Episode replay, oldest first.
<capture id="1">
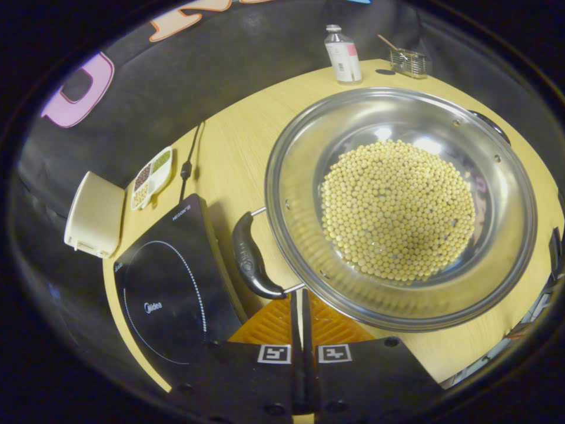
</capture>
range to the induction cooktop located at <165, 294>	7.2 inches.
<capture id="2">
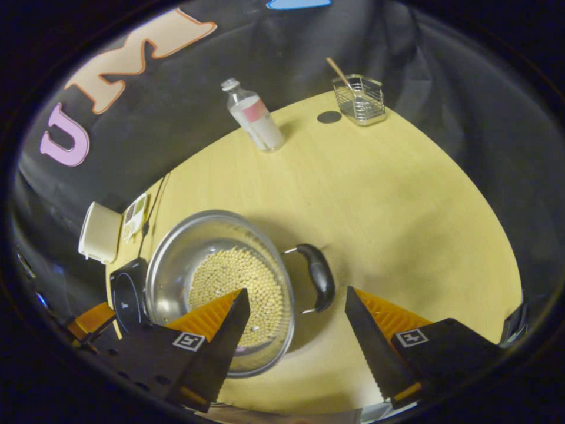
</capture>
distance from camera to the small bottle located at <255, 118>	11.5 inches.
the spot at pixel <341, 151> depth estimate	12.1 inches.
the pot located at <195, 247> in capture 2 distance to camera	11.5 inches.
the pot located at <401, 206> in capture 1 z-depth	6.9 inches.
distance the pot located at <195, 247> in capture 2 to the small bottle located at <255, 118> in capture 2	10.8 inches.
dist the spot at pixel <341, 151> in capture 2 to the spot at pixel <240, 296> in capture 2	11.7 inches.
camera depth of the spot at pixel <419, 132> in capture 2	10.2 inches.
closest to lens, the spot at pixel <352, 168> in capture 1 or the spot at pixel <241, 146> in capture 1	The spot at pixel <352, 168> in capture 1.
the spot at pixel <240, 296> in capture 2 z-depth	5.1 inches.
